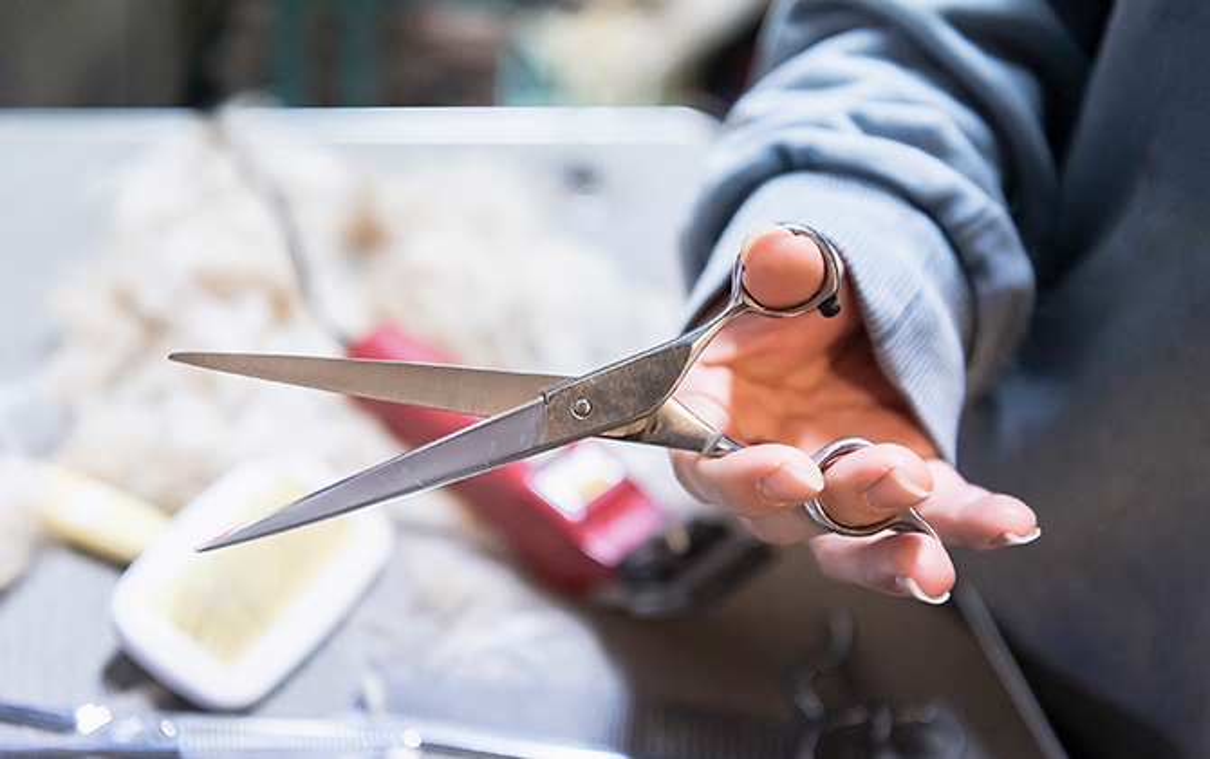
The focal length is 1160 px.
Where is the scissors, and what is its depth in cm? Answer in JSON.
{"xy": [531, 414], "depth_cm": 29.5}
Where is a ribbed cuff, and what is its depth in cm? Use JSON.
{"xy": [882, 282], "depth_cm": 30.6}
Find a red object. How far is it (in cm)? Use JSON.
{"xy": [517, 496], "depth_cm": 43.4}
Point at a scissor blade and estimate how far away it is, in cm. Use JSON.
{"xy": [389, 378], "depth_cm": 30.5}
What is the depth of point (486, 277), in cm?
51.9
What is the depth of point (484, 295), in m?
0.510
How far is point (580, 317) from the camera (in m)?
0.519
